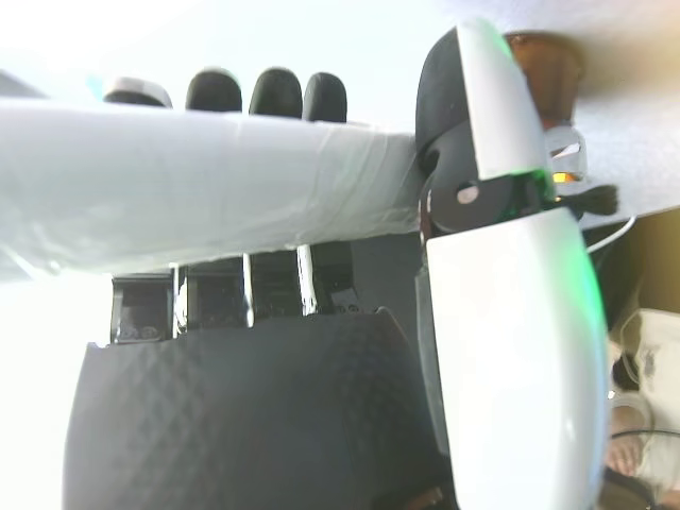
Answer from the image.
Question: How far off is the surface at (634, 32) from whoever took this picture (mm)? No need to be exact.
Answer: 131

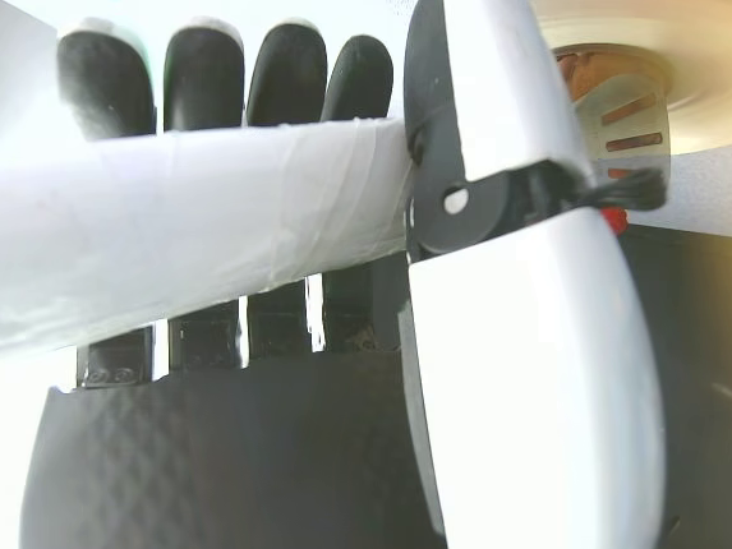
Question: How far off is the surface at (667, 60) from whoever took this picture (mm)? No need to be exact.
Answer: 135

